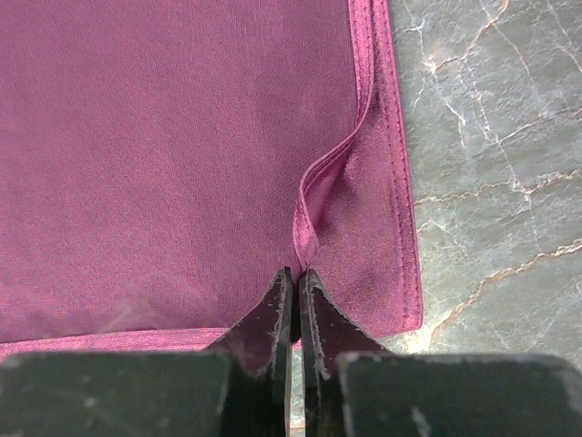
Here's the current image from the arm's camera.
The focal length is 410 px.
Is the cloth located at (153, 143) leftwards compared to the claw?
Yes
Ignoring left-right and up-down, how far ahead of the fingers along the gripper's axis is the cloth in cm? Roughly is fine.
5 centimeters
